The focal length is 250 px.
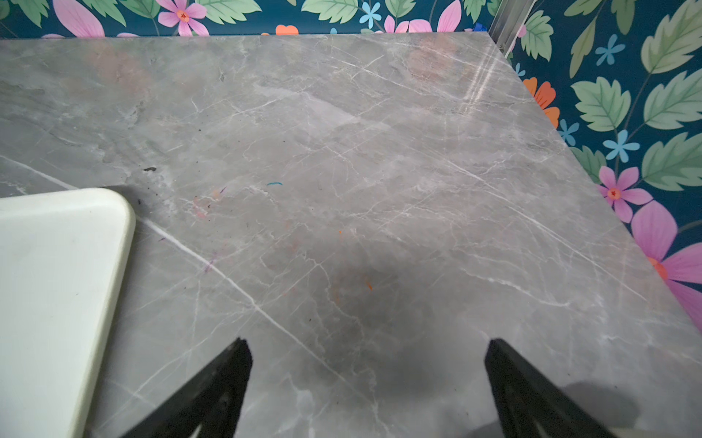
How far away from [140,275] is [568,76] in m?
0.501

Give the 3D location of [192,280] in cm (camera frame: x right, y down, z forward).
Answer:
(-12.5, 4.6, 17.5)

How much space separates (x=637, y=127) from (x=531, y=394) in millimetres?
334

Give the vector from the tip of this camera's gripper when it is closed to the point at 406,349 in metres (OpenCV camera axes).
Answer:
(0.028, 0.036, 0.070)

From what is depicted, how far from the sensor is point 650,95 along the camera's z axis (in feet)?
0.810

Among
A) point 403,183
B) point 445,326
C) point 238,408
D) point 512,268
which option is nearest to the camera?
point 238,408

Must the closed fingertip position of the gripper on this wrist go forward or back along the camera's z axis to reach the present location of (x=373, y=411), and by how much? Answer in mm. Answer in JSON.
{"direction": "forward", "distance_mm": 53}

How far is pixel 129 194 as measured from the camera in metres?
0.204

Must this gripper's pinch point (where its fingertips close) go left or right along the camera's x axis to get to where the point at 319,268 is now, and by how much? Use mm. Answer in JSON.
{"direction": "left", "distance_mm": 35}

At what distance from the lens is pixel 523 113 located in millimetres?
290

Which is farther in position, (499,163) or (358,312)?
(499,163)

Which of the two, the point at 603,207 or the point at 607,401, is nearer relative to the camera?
the point at 607,401

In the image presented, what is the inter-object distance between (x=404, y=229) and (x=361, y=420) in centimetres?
12.5

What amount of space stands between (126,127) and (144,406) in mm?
230

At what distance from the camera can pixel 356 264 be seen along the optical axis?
0.622 feet

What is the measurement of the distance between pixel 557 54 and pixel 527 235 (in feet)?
0.934

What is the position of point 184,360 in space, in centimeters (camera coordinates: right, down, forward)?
(-11.4, 8.7, 15.3)

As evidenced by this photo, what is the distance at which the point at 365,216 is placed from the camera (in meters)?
0.210

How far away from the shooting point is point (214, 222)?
0.198 m

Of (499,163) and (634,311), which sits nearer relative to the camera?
(634,311)

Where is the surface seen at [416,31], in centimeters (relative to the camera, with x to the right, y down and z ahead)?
(7.9, -27.1, 39.4)

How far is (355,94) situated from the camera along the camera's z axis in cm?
28.5

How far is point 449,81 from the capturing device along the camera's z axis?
0.309 meters

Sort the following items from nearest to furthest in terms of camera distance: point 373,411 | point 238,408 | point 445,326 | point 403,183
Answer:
point 238,408 → point 373,411 → point 445,326 → point 403,183

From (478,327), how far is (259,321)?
0.152 m

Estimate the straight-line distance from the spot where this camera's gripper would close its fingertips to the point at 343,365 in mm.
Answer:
77

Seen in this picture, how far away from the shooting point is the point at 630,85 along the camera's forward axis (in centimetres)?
26.2
